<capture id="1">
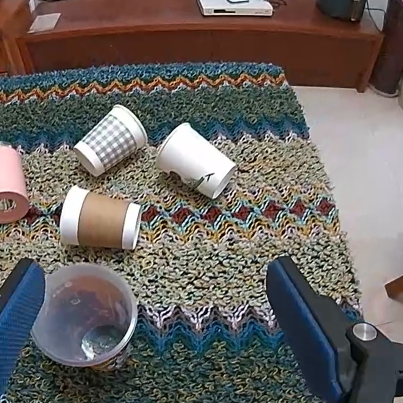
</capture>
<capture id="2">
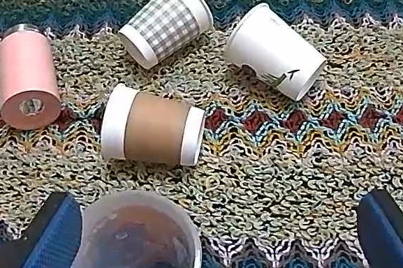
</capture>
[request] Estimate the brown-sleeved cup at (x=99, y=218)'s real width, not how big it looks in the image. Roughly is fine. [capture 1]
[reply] About 6 cm
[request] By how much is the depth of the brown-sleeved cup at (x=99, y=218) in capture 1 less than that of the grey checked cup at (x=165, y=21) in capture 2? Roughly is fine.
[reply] 6 cm
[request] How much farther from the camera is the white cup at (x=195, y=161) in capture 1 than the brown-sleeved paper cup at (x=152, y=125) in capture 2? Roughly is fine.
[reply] 6 cm
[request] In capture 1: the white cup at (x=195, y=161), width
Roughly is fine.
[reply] About 6 cm
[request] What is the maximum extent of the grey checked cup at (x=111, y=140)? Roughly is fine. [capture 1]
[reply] About 10 cm
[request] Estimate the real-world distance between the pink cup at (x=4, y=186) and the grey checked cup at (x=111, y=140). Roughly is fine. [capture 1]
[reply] About 15 cm
